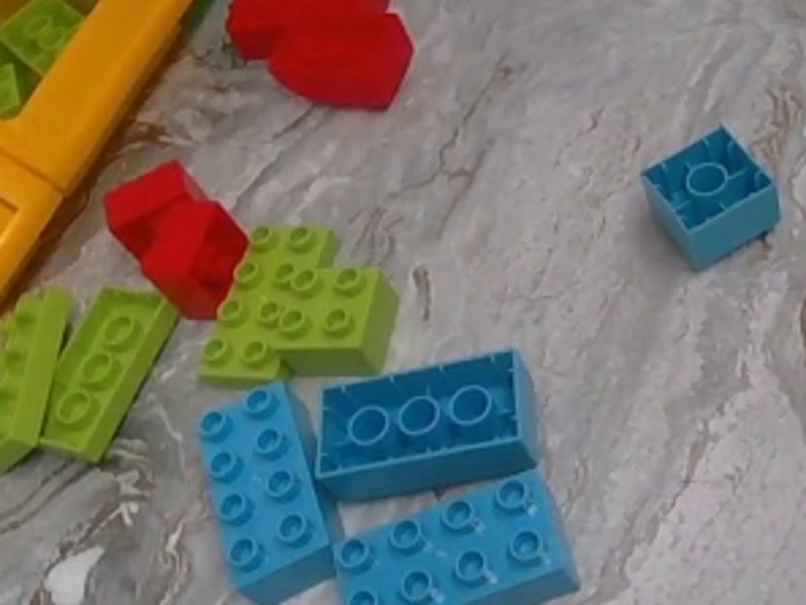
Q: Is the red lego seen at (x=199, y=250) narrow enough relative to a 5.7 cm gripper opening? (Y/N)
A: Y
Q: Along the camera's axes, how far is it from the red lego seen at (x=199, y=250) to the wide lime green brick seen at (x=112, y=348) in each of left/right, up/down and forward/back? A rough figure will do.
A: Left: 4 cm / down: 3 cm / forward: 1 cm
